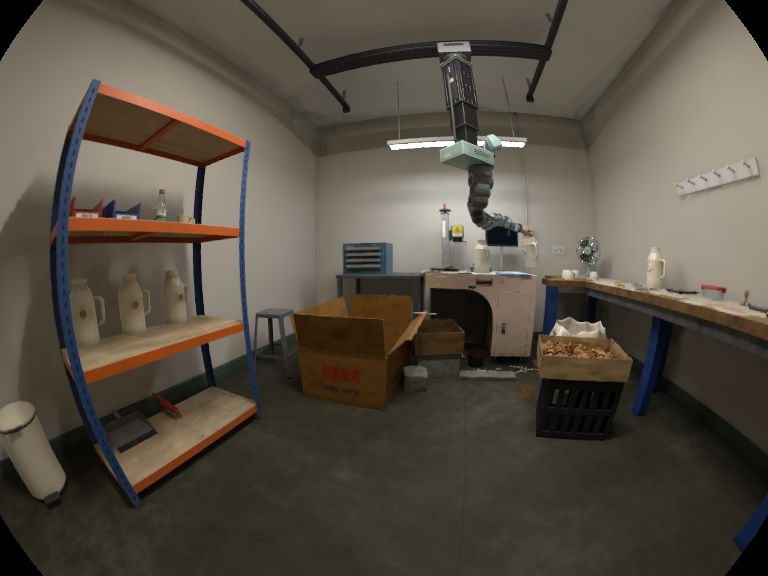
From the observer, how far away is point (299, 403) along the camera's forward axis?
1.490 metres

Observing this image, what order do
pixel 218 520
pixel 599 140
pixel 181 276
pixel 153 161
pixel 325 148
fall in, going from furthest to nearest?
pixel 325 148 → pixel 599 140 → pixel 181 276 → pixel 153 161 → pixel 218 520

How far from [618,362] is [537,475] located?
0.600 metres

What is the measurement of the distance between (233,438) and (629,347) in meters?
2.958

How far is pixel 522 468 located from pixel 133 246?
2248mm

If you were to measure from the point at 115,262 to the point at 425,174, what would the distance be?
9.342 feet

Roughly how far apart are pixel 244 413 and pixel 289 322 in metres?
1.569

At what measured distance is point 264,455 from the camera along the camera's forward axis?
0.975 m

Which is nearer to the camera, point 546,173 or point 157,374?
point 157,374

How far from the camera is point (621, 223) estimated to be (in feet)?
5.758

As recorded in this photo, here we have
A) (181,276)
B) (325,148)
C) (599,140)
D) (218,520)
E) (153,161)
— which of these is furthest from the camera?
(325,148)

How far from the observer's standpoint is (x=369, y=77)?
1966 mm

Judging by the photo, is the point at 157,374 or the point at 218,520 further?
the point at 157,374

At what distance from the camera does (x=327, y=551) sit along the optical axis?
527 millimetres

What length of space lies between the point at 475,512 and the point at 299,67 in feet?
10.152

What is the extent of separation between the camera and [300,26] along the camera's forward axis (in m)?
1.207

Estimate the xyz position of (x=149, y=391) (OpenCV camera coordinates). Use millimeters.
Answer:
(-1418, 626, 1101)

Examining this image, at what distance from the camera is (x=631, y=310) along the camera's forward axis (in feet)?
5.353

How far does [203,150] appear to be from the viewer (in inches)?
42.86

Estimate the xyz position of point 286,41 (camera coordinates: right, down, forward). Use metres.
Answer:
(-0.672, -1.699, 1.211)

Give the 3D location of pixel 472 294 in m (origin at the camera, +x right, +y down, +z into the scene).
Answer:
(0.791, 0.058, 2.315)

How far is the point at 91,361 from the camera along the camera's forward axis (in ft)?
1.607

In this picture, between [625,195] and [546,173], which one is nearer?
[625,195]
